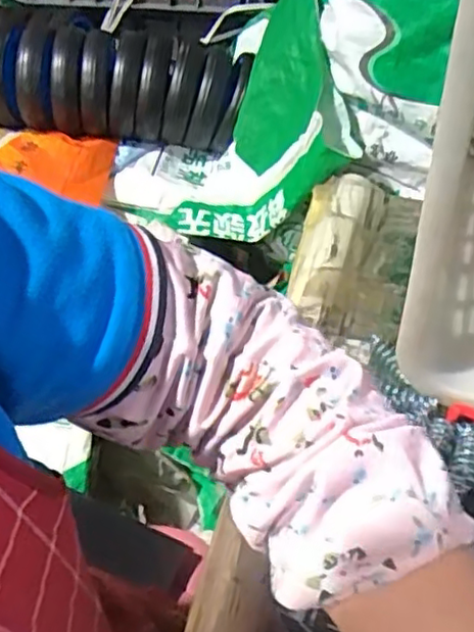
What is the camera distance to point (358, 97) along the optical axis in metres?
0.720

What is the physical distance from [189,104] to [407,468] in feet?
2.360

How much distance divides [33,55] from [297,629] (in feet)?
2.486

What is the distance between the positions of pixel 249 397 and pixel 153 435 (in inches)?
2.37

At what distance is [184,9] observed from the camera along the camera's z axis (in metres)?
0.946

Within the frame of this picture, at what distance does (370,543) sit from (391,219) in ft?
1.546

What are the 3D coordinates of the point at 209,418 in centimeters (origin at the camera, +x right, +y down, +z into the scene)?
(-1.3, 4.6, 31.0)

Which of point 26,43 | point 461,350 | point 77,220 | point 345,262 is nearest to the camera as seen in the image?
point 77,220

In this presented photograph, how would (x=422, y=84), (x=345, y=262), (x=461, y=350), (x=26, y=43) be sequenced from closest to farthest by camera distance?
(x=461, y=350)
(x=345, y=262)
(x=422, y=84)
(x=26, y=43)

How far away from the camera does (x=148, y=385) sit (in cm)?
30.0

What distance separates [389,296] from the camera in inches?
24.06

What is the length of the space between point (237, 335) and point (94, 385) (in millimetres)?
71

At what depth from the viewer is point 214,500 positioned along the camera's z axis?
3.130 feet

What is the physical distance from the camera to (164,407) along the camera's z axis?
322 mm

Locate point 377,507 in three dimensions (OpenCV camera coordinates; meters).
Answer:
(0.055, 0.075, 0.276)

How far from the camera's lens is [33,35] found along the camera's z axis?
0.853m

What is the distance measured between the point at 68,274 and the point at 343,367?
12.8cm

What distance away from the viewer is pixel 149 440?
33.6 cm

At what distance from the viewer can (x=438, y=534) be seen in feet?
0.856

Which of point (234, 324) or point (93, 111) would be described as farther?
point (93, 111)

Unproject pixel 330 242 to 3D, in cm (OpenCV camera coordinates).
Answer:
(8.6, -6.9, 63.3)

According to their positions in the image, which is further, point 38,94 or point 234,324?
point 38,94

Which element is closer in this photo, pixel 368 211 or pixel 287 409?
pixel 287 409
